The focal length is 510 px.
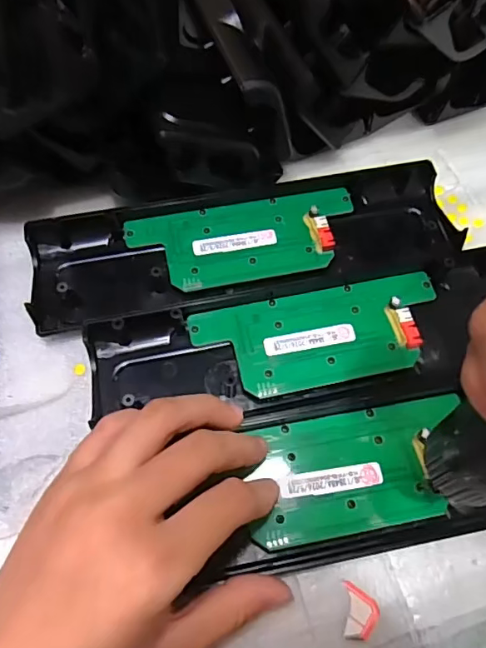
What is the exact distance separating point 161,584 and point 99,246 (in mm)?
199

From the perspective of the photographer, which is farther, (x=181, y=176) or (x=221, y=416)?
(x=181, y=176)

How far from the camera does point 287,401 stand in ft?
0.874

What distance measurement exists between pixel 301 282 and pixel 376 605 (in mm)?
164

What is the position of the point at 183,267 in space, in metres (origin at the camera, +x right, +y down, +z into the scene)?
(-0.034, -0.032, 0.289)

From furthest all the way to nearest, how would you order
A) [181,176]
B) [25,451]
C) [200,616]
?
[181,176] > [25,451] > [200,616]

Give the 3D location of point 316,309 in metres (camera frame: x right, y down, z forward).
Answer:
(0.041, -0.008, 0.281)

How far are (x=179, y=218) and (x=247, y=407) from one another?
0.121 meters

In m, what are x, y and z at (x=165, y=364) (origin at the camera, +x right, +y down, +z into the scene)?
(-0.042, 0.022, 0.273)

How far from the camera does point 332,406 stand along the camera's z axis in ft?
0.851

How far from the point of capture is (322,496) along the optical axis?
23.7 centimetres

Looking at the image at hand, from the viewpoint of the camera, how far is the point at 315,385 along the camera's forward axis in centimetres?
26.4

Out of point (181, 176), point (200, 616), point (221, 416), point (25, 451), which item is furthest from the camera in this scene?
point (181, 176)

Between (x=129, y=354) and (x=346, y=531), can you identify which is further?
(x=129, y=354)

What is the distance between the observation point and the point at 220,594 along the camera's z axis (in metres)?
0.203

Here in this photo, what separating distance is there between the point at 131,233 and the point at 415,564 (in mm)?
229

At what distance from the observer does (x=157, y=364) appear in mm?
272

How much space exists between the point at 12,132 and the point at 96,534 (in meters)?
0.195

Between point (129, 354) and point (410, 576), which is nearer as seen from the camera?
point (410, 576)

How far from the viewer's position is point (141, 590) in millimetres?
163

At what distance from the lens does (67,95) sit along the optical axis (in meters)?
0.268

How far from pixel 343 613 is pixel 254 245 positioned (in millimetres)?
193

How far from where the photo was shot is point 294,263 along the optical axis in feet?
0.965
